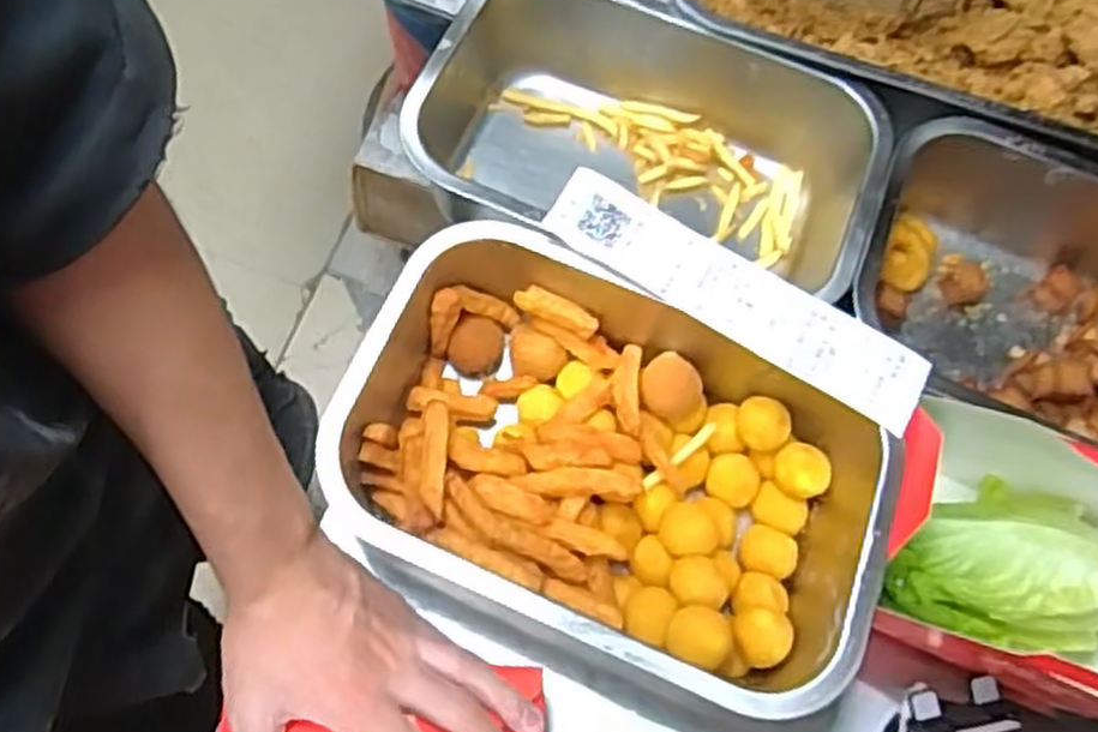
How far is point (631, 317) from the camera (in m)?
0.513
